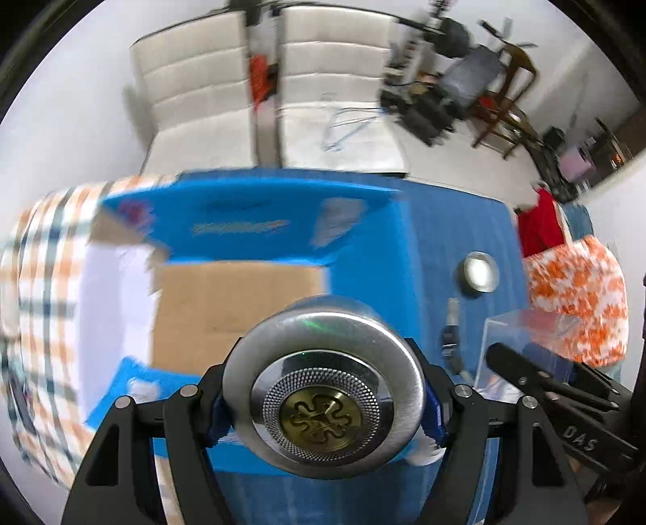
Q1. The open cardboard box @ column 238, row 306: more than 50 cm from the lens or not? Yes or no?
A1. No.

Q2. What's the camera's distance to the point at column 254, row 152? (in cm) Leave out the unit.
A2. 71.5

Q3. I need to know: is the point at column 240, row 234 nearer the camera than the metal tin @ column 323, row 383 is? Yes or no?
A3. No.

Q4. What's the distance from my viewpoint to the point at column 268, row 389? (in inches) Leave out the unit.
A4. 2.9

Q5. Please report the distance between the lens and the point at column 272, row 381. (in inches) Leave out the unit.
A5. 2.9

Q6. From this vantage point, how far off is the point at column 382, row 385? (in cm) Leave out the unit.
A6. 7.2

